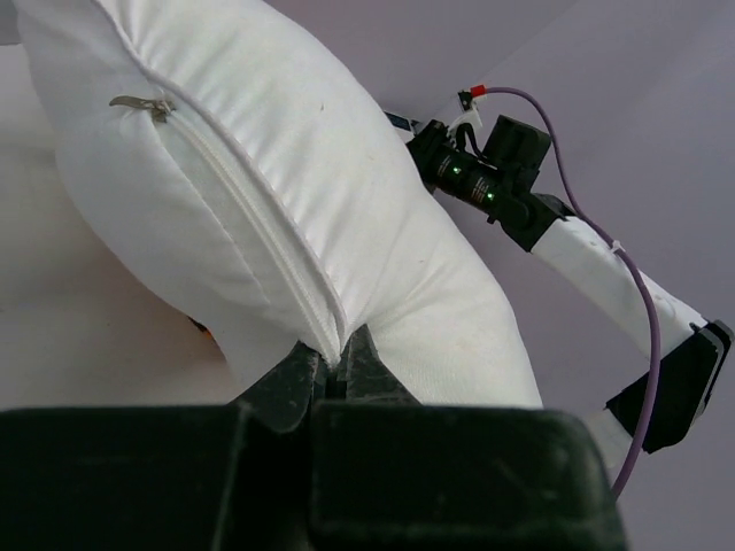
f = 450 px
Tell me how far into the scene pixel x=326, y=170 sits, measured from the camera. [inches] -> About 4.8 inches.
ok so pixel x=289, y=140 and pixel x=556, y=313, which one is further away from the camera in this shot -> pixel x=556, y=313
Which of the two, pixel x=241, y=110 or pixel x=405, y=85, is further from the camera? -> Pixel x=405, y=85 is farther.
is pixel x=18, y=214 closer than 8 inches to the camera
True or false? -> false
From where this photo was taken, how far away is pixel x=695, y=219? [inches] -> It's about 27.1 inches away.
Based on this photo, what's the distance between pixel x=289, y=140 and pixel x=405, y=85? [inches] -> Straight line: 35.5 inches.
